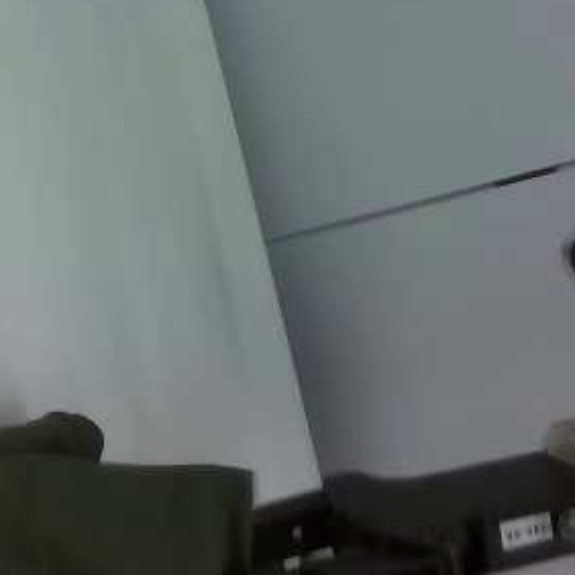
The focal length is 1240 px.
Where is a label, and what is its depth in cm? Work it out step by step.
Location: (520, 531)
Opposite edges: (499, 538), (551, 525)
Apparent span = √((551 - 499)² + (538 - 525)²) = 54 px
Real span ≈ 2.1 cm
Distance from the camera = focal length × real span / apparent span = 1240 × 2.1 / 54 = 48.2 cm
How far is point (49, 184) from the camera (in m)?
0.549
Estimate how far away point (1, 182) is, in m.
0.503
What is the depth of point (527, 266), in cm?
82.0
